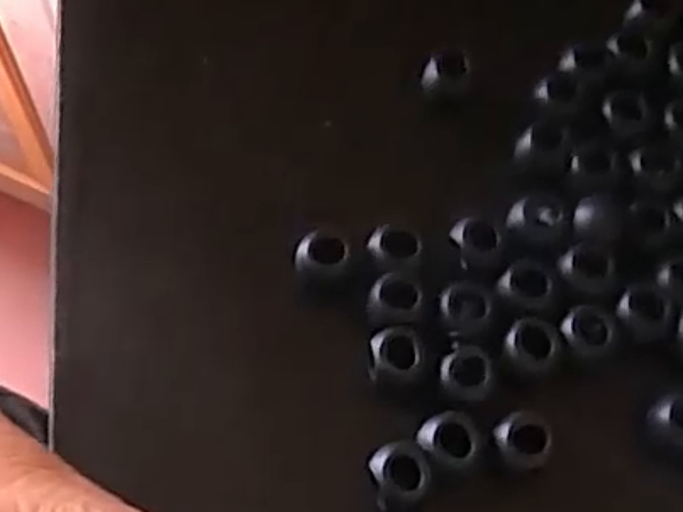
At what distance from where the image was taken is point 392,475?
21.0 cm

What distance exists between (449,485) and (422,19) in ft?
1.211

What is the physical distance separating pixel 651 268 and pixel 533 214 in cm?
3.1

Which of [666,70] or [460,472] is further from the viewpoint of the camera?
[666,70]

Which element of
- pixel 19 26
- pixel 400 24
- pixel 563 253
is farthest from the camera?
pixel 19 26

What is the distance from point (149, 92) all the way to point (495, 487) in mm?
453

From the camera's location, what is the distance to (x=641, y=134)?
0.815 feet

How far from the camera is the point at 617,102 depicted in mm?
255

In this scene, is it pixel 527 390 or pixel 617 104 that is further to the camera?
pixel 617 104

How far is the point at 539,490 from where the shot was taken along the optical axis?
217 mm

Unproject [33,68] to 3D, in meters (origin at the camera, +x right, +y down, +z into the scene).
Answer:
(-0.225, -0.136, 0.694)

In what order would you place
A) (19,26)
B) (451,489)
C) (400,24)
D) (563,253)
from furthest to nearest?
(19,26), (400,24), (563,253), (451,489)

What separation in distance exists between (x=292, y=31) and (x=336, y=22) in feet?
0.085

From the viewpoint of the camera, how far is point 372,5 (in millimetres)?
535

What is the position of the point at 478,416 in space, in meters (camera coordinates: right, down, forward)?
(0.031, 0.036, 0.217)

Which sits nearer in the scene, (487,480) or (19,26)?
(487,480)

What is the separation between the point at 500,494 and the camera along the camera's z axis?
0.706 ft

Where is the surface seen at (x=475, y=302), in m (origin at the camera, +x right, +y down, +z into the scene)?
(0.032, 0.011, 0.228)

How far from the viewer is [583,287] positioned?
0.763 feet

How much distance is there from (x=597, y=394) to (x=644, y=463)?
0.73 inches

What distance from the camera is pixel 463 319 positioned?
0.227 m

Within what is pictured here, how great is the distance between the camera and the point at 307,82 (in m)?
0.578

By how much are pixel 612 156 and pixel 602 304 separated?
0.040 metres
